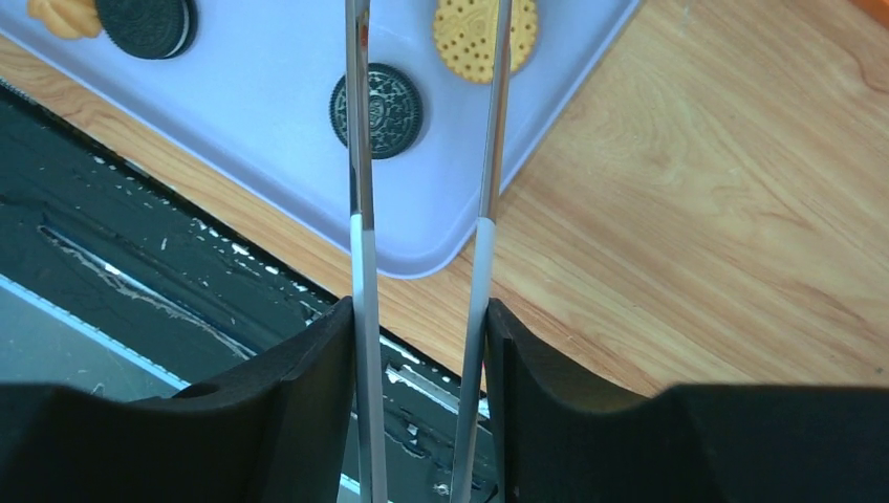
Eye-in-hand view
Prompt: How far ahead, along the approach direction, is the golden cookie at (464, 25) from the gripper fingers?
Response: ~12.7 centimeters

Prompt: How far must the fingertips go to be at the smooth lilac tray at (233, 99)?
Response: ~17.1 centimeters

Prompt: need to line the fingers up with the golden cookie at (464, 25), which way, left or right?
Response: right

